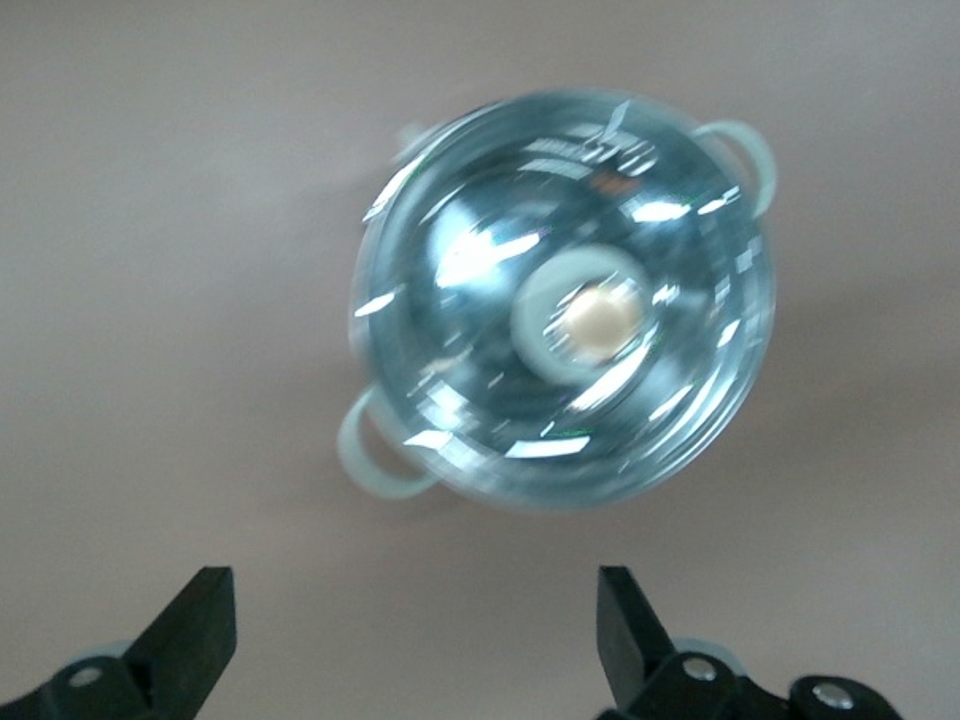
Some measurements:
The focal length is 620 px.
how far forward along the tool axis is the lid relative to the finger tips
Answer:
217 mm
If the end effector should aim straight at the lid, what in-plane move is needed?
Answer:
75 mm right; 69 mm up
